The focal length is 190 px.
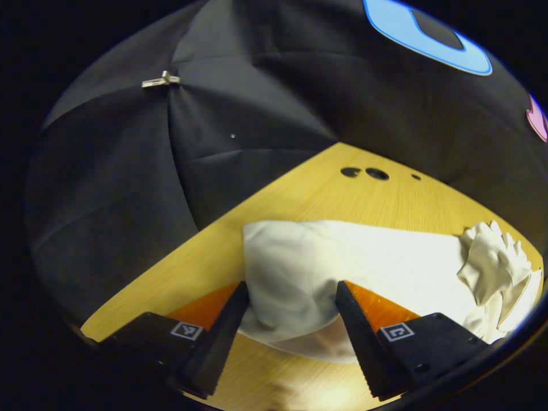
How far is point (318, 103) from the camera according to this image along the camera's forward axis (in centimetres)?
36.9

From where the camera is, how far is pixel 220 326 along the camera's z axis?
3.13 inches

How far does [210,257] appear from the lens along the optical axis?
0.189 meters

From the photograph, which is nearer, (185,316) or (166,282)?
(185,316)

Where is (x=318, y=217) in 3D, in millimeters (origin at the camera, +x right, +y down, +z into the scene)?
(61, 18, 243)

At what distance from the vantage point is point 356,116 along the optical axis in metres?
0.352

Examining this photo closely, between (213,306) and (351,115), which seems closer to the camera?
(213,306)

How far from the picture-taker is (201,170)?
491mm

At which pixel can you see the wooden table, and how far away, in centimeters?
(295, 194), 28.7 centimeters

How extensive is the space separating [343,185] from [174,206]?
470 mm

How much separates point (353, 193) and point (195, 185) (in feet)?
1.424

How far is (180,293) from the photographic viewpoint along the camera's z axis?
0.151 metres

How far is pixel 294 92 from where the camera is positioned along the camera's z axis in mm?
371

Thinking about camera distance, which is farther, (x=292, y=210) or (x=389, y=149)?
(x=389, y=149)

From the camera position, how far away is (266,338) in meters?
0.109

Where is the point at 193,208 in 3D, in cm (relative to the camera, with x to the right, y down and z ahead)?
(-26.0, 1.0, 55.1)

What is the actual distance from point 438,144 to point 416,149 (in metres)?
0.062

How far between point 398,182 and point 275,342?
0.377m
